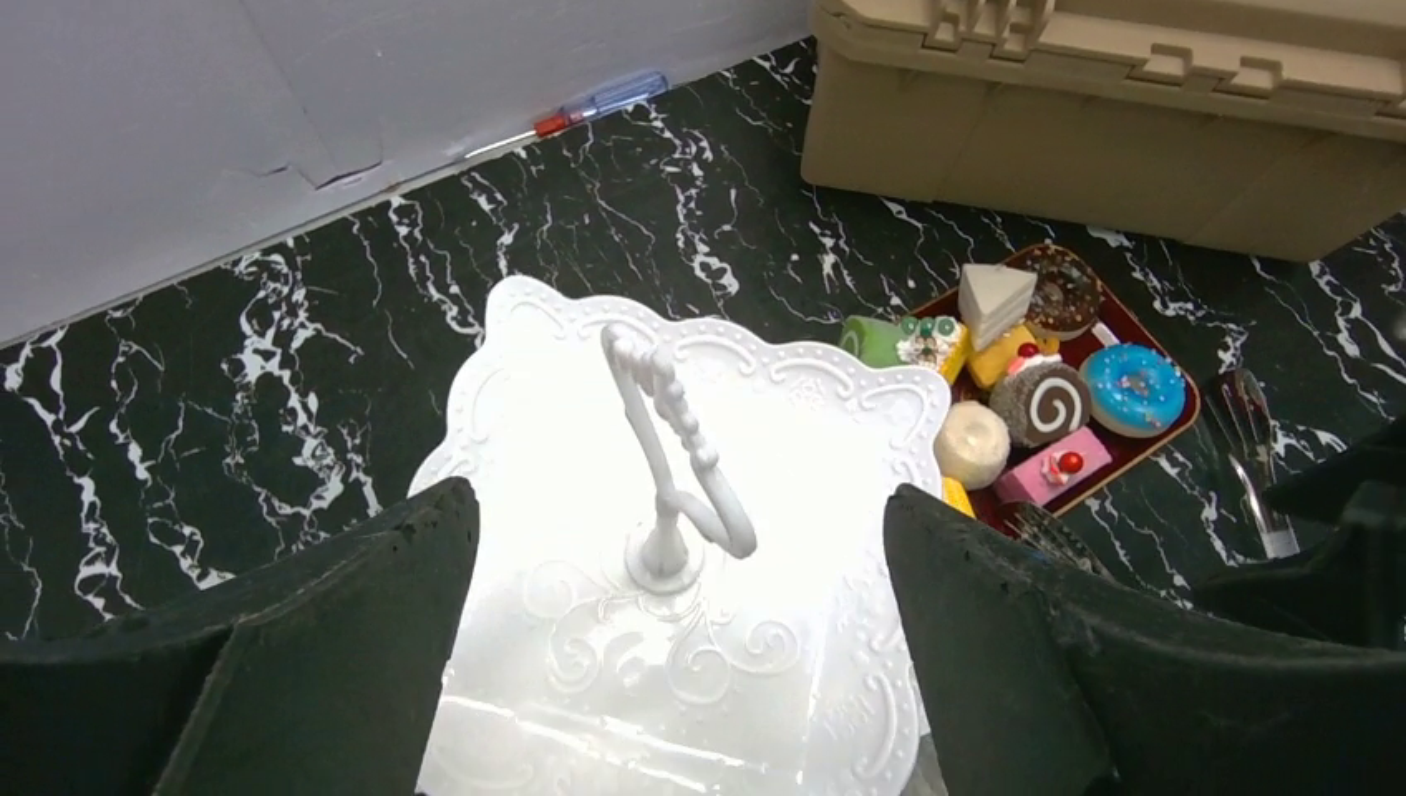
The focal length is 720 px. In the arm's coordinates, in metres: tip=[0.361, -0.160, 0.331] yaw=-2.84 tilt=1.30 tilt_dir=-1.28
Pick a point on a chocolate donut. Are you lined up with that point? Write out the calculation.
Chocolate donut: at (1061, 314)
Spot straight below the gripper: (657, 643)
Error right in the image ~ 0.280 m
Error up in the image ~ 0.219 m
Image right, in the arm's axes = (cos(yaw), sin(yaw)) = (cos(-2.84), sin(-2.84)) = (-0.955, -0.297)
Image up, in the arm's axes = (-sin(yaw), cos(yaw)) = (0.297, -0.955)
Move = error right * image right + error up * image up = 0.280 * (-0.955, -0.297) + 0.219 * (0.297, -0.955) = (-0.202, -0.292) m
Target = tip + move = (0.361, -0.160) + (-0.202, -0.292) = (0.159, -0.452) m
Length of the move = sqrt((-0.202)**2 + (-0.292)**2) = 0.355 m
Lined up (within 0.02 m)? 0.355 >= 0.02, so no
